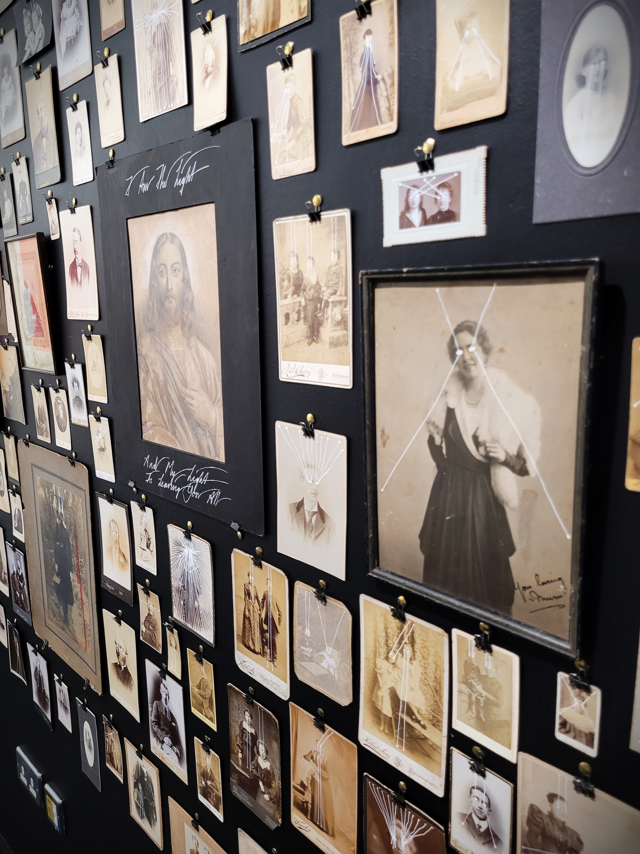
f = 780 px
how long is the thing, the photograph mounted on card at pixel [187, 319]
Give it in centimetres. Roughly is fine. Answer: 42 centimetres.
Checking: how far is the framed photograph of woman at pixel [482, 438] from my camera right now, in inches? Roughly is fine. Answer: 26 inches.
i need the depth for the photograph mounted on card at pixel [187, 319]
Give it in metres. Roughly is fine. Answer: 0.91 metres.
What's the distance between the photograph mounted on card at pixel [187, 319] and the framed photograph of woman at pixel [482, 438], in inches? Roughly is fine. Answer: 16 inches.
